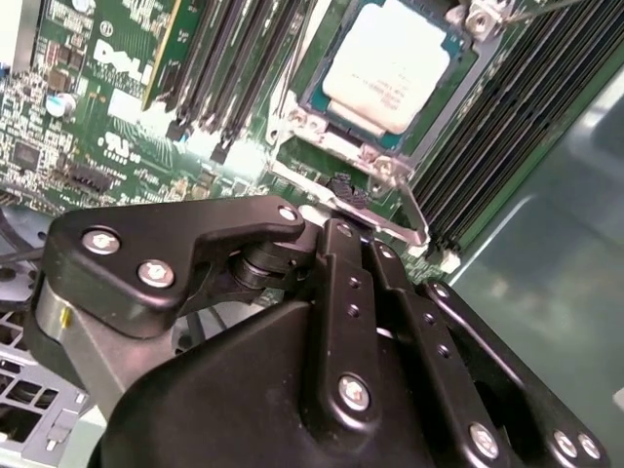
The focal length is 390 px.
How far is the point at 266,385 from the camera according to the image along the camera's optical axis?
6.5 cm

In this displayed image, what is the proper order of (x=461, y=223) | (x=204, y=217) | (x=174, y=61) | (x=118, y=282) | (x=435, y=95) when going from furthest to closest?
(x=461, y=223), (x=435, y=95), (x=174, y=61), (x=204, y=217), (x=118, y=282)

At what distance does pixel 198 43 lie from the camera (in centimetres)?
15.9

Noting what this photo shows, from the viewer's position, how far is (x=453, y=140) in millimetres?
181

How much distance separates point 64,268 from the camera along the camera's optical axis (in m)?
0.07

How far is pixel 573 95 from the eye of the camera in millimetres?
172

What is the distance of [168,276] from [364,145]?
127 mm

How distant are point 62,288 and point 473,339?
9.7cm

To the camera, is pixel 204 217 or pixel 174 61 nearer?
pixel 204 217

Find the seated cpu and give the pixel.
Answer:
(384, 63)

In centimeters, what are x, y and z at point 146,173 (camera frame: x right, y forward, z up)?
(-8.1, 19.0, 2.9)

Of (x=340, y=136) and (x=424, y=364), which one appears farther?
(x=340, y=136)

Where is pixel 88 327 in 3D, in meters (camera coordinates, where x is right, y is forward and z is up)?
(-0.039, 0.068, -0.017)

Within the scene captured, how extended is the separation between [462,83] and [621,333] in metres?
0.11

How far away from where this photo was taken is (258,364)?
69 millimetres

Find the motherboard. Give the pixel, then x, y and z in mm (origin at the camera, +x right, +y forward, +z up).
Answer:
(107, 146), at (-97, 184, 41)

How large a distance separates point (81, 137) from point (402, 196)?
15.8cm

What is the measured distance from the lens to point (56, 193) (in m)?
0.20

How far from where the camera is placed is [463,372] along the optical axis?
0.264 feet
